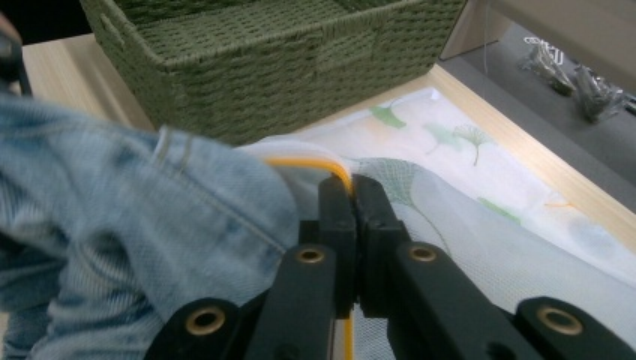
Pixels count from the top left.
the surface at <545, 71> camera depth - 1794 millimetres.
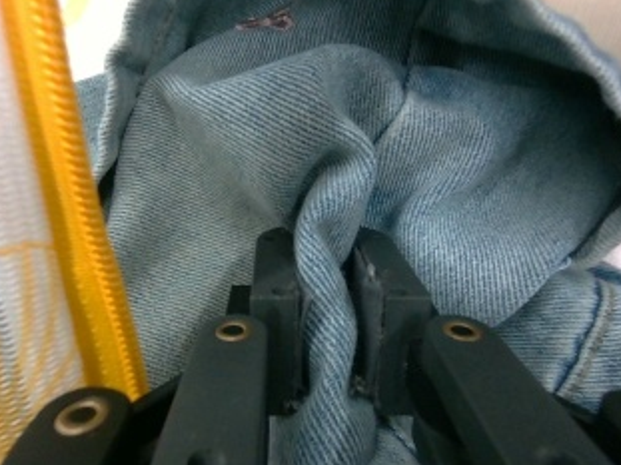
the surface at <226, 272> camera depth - 102 millimetres.
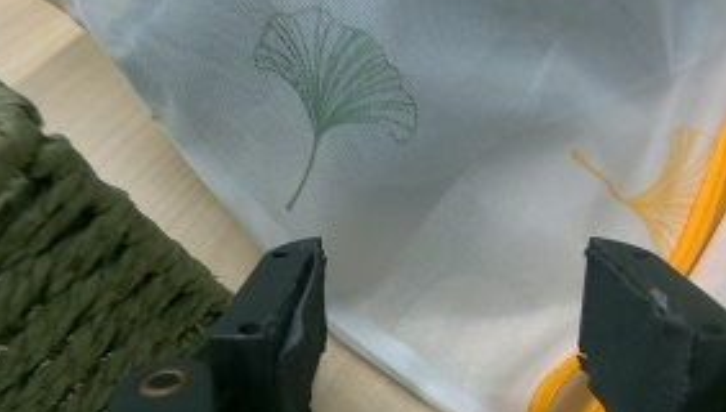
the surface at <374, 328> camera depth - 183 millimetres.
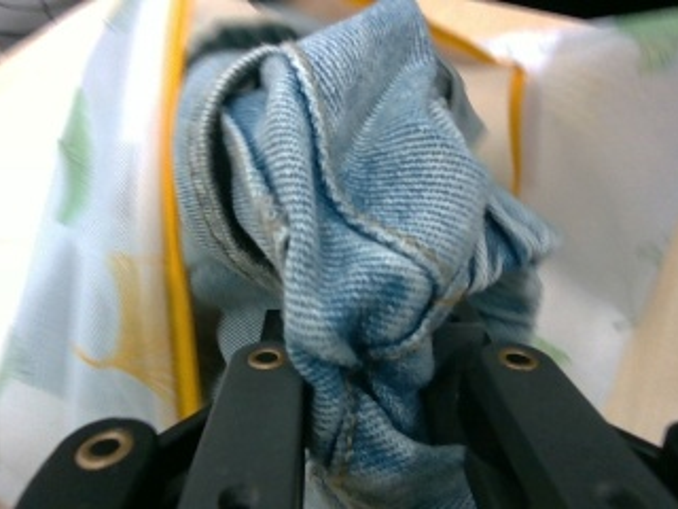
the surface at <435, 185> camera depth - 77 millimetres.
